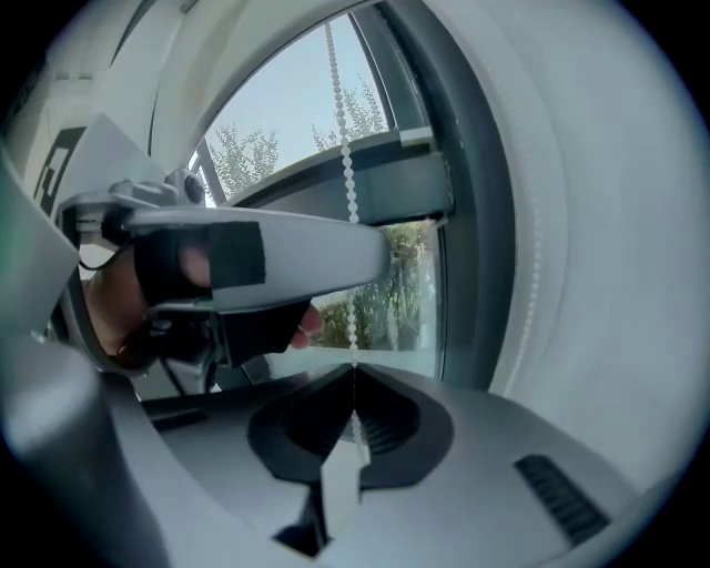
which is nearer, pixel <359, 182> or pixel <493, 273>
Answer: Pixel <493, 273> is closest.
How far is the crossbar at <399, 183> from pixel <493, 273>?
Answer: Roughly 12.9 cm in a straight line.
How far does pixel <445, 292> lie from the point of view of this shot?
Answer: That's 27.0 cm.
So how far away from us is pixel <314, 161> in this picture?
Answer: The camera is 16.5 cm from pixel <314, 161>.
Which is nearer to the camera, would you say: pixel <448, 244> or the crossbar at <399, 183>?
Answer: The crossbar at <399, 183> is nearer the lens.
